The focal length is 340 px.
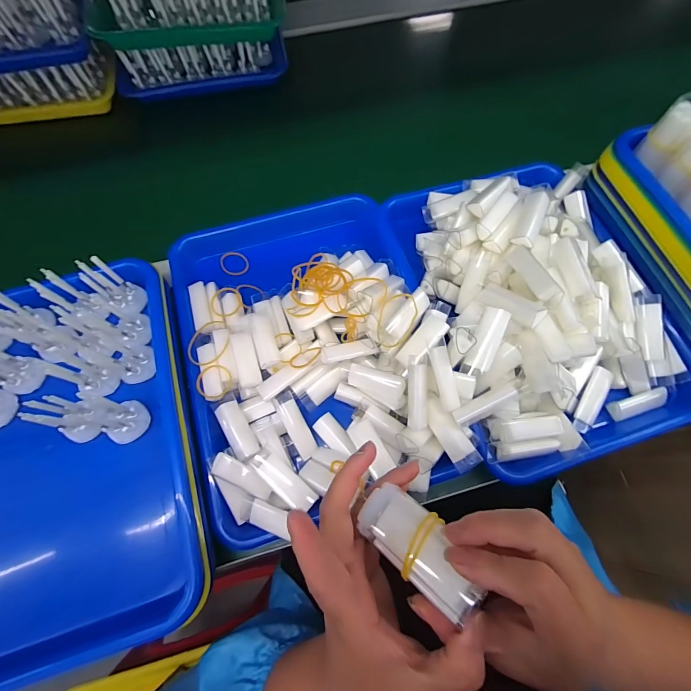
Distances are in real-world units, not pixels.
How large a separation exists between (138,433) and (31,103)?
536 mm

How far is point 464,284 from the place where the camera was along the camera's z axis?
33.7cm

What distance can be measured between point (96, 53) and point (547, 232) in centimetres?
68.4

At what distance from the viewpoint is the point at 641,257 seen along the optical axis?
37.4cm

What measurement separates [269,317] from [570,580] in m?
0.30

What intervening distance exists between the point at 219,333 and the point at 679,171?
1.568 feet

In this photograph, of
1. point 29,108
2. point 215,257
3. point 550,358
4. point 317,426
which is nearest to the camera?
point 550,358

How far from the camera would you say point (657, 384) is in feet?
1.11

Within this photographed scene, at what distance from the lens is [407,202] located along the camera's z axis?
0.40 meters

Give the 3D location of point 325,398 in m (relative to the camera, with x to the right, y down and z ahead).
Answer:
(-0.020, 0.054, 0.350)

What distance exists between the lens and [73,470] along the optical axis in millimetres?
415

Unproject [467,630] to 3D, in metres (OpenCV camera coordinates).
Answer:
(0.059, 0.138, 0.166)

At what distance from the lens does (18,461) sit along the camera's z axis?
0.36 m

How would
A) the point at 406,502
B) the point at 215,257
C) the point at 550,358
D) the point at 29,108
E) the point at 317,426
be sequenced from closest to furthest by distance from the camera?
1. the point at 406,502
2. the point at 550,358
3. the point at 317,426
4. the point at 215,257
5. the point at 29,108

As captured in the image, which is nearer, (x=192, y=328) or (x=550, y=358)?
(x=550, y=358)

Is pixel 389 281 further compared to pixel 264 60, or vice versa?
pixel 264 60

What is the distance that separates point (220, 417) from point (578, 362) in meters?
0.34

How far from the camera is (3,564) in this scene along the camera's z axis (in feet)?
1.10

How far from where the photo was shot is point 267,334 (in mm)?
349

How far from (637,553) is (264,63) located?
3.219ft

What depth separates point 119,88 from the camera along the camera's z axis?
493mm

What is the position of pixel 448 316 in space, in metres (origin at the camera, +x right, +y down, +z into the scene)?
(0.101, -0.028, 0.339)

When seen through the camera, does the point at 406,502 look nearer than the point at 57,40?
Yes
